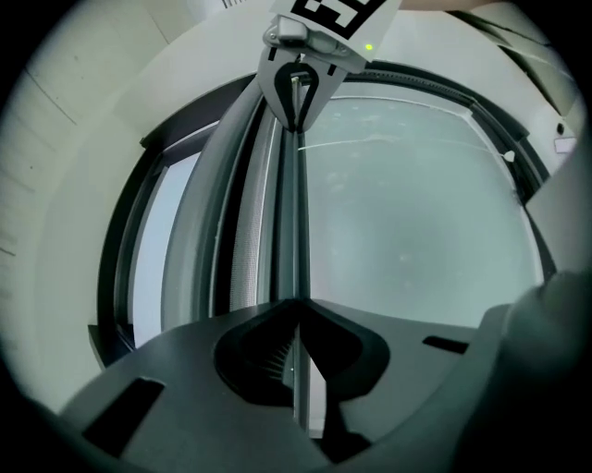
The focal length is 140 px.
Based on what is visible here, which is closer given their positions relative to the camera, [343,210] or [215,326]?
[215,326]

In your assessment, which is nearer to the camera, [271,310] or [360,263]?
[271,310]

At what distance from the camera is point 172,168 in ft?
1.421

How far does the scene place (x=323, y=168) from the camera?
235mm

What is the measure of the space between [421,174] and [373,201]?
12.7 centimetres

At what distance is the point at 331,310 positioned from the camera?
7.8cm

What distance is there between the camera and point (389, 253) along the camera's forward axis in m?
0.166

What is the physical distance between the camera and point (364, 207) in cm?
19.7

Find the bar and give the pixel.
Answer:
(291,232)

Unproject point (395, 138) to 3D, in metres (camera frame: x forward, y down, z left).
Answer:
(0.231, -0.212, -0.216)

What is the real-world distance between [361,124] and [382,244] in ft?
0.952

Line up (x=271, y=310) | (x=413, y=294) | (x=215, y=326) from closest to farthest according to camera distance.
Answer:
(x=215, y=326)
(x=271, y=310)
(x=413, y=294)

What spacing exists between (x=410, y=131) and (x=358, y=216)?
11.26 inches

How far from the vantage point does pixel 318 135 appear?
270 millimetres

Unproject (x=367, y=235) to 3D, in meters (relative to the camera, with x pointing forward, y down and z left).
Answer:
(0.182, 0.001, -0.099)

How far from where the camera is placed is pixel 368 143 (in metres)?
0.236

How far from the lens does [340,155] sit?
0.778ft

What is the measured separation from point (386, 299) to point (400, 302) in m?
0.023
